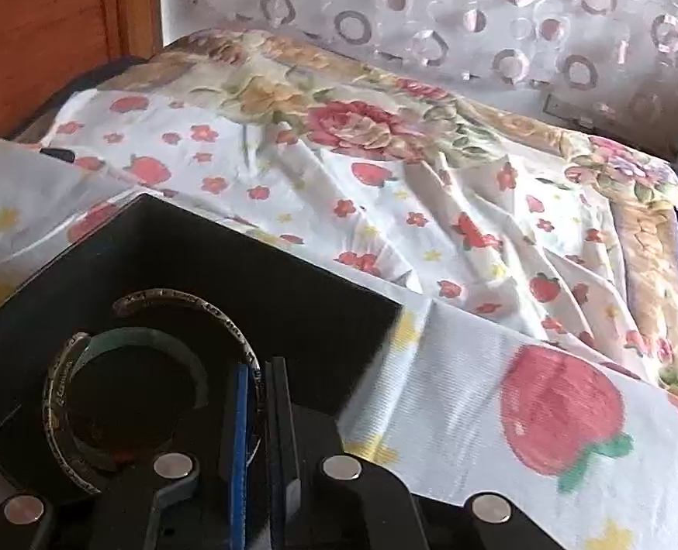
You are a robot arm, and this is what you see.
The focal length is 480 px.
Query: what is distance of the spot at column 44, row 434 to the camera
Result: Approximately 16.2 cm.
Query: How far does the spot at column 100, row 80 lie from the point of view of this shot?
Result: About 94.0 cm from the camera.
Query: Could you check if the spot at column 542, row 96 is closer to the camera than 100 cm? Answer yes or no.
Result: No.
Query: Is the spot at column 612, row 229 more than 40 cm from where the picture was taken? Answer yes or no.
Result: Yes.
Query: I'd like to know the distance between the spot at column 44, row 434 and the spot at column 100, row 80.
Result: Around 103.0 cm, point to point.
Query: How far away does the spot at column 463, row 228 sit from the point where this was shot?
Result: Close to 72.4 cm.
